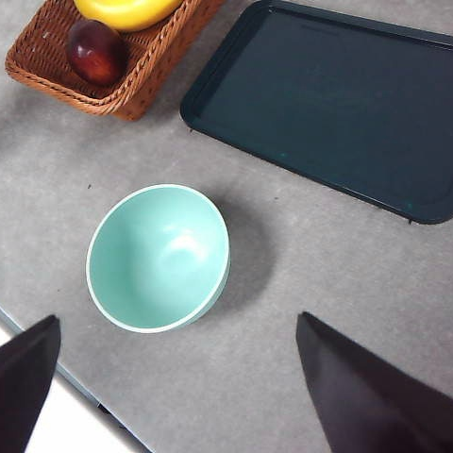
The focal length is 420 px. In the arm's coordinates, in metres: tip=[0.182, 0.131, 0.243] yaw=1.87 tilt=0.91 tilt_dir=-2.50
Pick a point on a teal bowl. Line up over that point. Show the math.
Teal bowl: at (159, 249)
Going straight down, the gripper lands at: (297, 398)
Error right in the image ≈ -0.107 m
Error up in the image ≈ 0.126 m
Image right, in the arm's axes = (cos(yaw), sin(yaw)) = (cos(1.87), sin(1.87)) = (-0.295, 0.956)
Image up, in the arm's axes = (-sin(yaw), cos(yaw)) = (-0.956, -0.295)
Move = error right × image right + error up × image up = -0.107 × (-0.295, 0.956) + 0.126 × (-0.956, -0.295) = (-0.089, -0.139) m
Goal = tip + move = (0.182, 0.131) + (-0.089, -0.139) = (0.093, -0.008) m
Length of the move = √((-0.089)² + (-0.139)²) = 0.165 m
Lined up to begin with (within 0.02 m)? 0.165 ≥ 0.02, so no
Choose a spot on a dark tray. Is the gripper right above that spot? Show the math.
Dark tray: at (354, 103)
Going straight down, the gripper lands at: (297, 398)
Error right in the image ≈ 0.077 m
Error up in the image ≈ 0.237 m
Image right, in the arm's axes = (cos(yaw), sin(yaw)) = (cos(1.87), sin(1.87)) = (-0.295, 0.956)
Image up, in the arm's axes = (-sin(yaw), cos(yaw)) = (-0.956, -0.295)
Move = error right × image right + error up × image up = 0.077 × (-0.295, 0.956) + 0.237 × (-0.956, -0.295) = (-0.249, 0.004) m
Goal = tip + move = (0.182, 0.131) + (-0.249, 0.004) = (-0.067, 0.135) m
Length of the move = √((-0.249)² + 0.004²) = 0.249 m
Lined up (within 0.02 m)? 0.249 ≥ 0.02, so no
